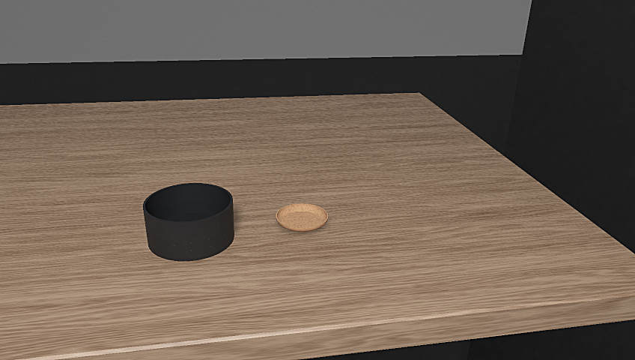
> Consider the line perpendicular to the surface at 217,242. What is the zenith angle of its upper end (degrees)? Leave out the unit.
89
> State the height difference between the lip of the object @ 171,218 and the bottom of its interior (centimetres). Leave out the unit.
3.3
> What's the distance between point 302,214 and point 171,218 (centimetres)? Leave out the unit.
13.3
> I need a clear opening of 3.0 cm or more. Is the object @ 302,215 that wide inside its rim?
Yes
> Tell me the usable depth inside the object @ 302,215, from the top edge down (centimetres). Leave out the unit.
0.6
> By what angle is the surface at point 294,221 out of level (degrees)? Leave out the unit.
0
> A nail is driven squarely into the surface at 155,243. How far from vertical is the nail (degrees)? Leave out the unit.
89
